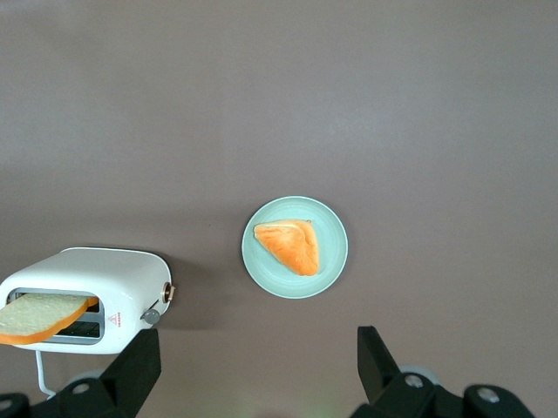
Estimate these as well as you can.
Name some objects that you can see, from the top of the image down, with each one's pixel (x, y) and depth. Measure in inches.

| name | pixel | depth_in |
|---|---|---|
| bread slice | [294, 243] | 24.1 |
| light green plate | [268, 273] | 25.8 |
| white toaster | [132, 289] | 20.6 |
| bread slice | [31, 318] | 18.6 |

